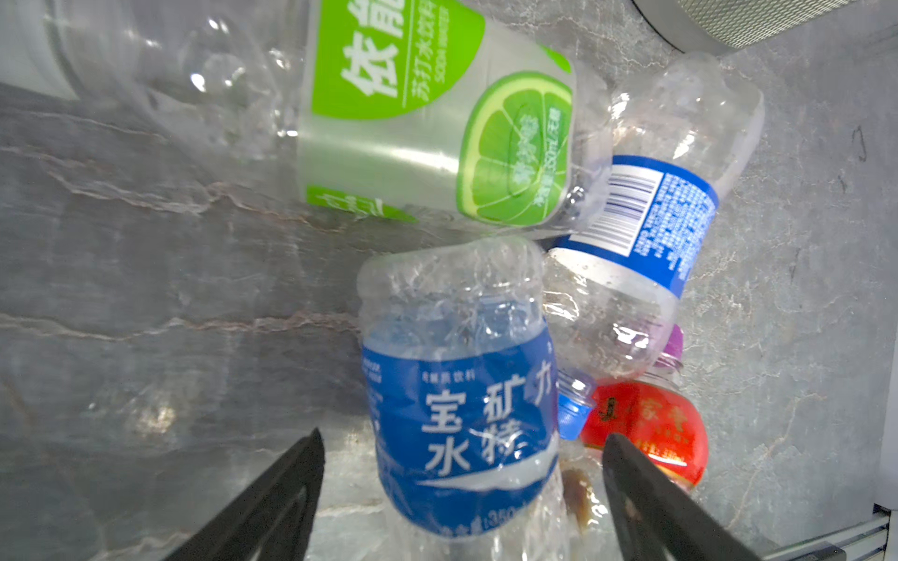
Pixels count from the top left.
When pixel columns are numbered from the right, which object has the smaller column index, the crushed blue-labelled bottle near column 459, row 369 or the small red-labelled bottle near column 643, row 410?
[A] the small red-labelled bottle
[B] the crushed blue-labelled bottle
A
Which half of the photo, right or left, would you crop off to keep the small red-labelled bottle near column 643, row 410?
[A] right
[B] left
B
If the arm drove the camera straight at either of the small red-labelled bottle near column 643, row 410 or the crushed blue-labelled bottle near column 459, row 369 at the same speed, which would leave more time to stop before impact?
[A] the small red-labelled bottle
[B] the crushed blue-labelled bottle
A
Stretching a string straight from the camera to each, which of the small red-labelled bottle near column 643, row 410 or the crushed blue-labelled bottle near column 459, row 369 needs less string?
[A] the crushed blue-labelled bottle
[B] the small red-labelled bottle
A
